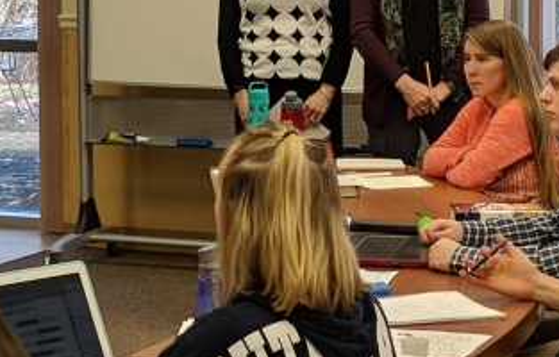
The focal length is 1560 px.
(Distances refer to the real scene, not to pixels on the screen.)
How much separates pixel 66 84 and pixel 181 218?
86 centimetres

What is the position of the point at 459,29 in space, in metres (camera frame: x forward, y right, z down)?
(5.45, 0.63, -0.52)

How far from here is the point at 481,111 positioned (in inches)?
185

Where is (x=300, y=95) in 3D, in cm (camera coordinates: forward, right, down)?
(552, 8, -29)

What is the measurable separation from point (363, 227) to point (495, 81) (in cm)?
80

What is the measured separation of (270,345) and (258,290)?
0.09 metres

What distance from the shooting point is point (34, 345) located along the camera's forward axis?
2.42 meters

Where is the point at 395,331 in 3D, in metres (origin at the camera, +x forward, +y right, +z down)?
(2.90, 0.21, 0.28)

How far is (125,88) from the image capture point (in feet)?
24.3

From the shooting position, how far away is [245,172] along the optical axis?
223 centimetres

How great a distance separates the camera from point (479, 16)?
544 cm

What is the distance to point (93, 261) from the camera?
7.09m

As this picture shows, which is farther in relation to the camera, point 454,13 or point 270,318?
point 454,13

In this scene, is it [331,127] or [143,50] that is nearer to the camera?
[331,127]

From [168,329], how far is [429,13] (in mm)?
1484

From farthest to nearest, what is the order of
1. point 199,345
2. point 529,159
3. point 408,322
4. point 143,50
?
point 143,50
point 529,159
point 408,322
point 199,345

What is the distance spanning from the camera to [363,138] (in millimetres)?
7008

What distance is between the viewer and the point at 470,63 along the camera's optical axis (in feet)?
14.8

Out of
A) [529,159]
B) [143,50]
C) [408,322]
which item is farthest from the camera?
[143,50]

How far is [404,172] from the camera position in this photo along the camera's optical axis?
490cm

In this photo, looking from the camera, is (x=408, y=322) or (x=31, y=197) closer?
(x=408, y=322)

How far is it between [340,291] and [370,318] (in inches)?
4.1

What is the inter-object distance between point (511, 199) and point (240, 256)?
2260 millimetres
